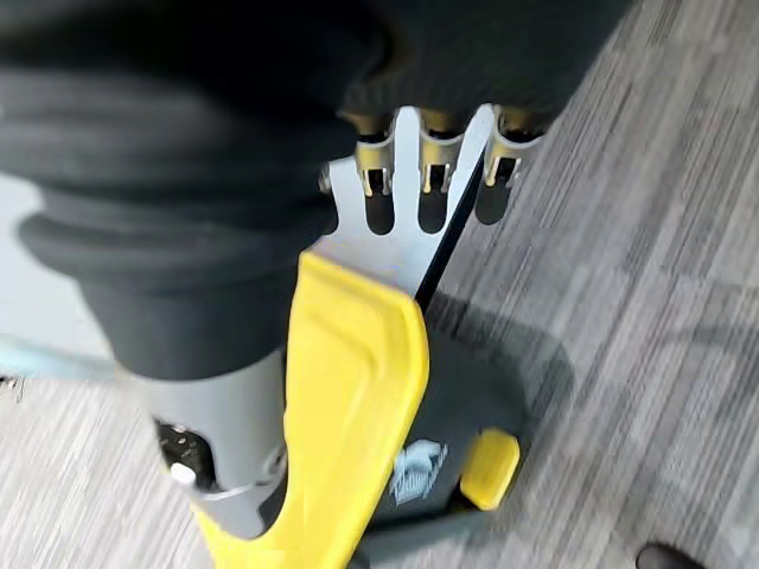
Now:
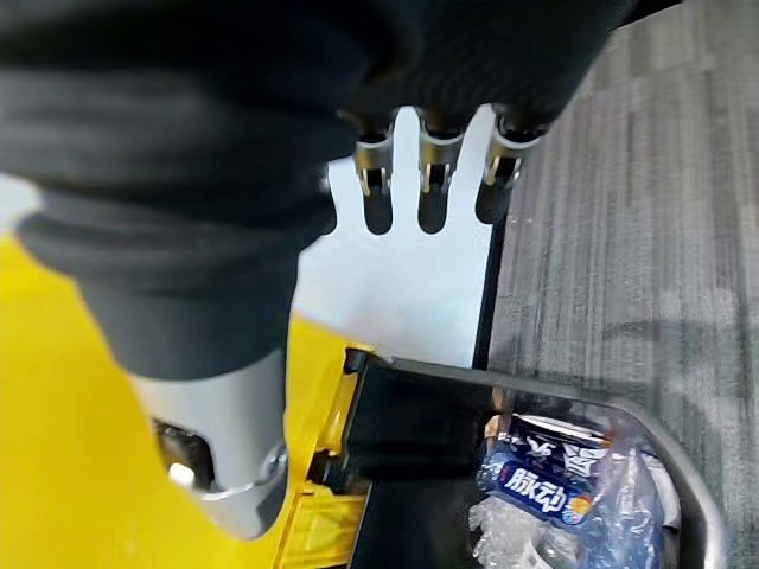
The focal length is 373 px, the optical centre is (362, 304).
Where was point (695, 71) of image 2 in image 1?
[705, 53]
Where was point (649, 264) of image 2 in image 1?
[579, 236]
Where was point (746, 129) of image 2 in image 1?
[718, 125]
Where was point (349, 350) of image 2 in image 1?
hidden
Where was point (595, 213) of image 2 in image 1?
[558, 179]
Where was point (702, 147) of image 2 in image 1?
[673, 134]
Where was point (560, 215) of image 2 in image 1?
[530, 173]
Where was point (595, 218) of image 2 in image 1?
[556, 183]
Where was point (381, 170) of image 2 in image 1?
on the gripper
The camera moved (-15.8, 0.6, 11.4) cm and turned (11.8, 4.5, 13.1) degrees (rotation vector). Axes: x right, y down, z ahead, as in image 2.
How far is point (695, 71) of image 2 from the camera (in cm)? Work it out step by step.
Same point in image 1: (705, 53)
Lens distortion: small
Without the rotation = (705, 53) rotated by (-11.8, -4.5, -13.1) degrees = (574, 108)
Parallax in x = 574 - 695 = -121 px
Pixels from centre = 574 - 362 = 212 px
Depth = (focal length · move right - pixels from centre · move ahead) / parallax = (373 · (-15.8) - 212 · 11.4) / (-121) = (-5893.4 - 2416.8) / (-121) = -8310.2 / (-121) = 68.7 cm
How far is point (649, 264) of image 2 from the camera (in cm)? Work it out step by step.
Same point in image 1: (579, 236)
Lens distortion: small
Without the rotation = (579, 236) rotated by (-11.8, -4.5, -13.1) degrees = (525, 273)
Parallax in x = 525 - 649 = -124 px
Pixels from centre = 525 - 362 = 163 px
Depth = (focal length · move right - pixels from centre · move ahead) / parallax = (373 · (-15.8) - 163 · 11.4) / (-124) = (-5893.4 - 1858.2) / (-124) = -7751.6 / (-124) = 62.5 cm
